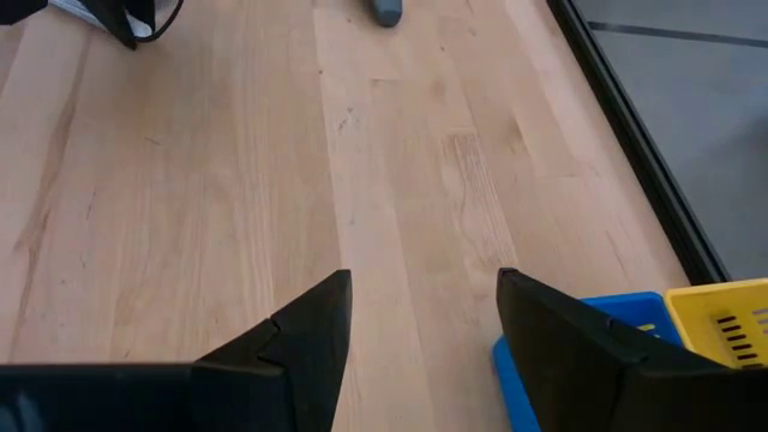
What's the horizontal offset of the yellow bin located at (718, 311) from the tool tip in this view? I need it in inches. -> 10 inches to the right
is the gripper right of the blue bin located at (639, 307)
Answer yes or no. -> no
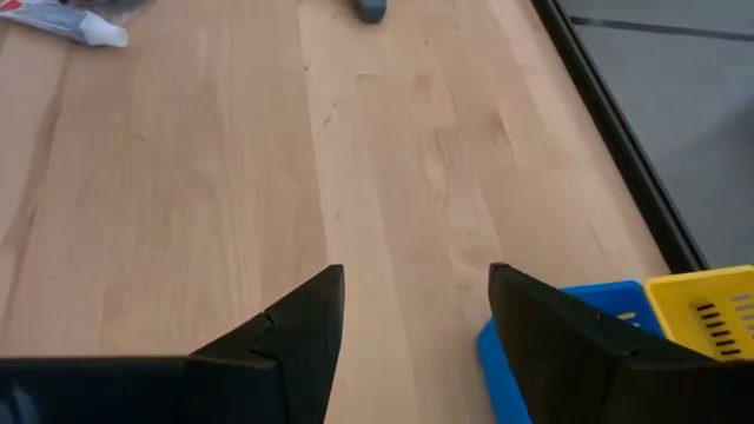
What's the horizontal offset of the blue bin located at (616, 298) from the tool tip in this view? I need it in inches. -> 6 inches to the right
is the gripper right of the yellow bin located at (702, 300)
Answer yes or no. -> no
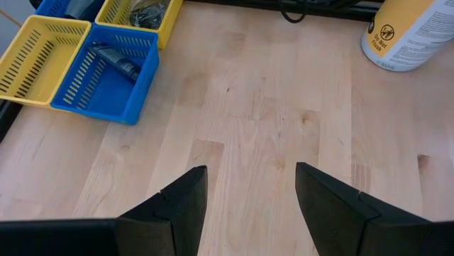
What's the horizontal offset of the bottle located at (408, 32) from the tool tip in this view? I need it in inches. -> 10 inches to the right
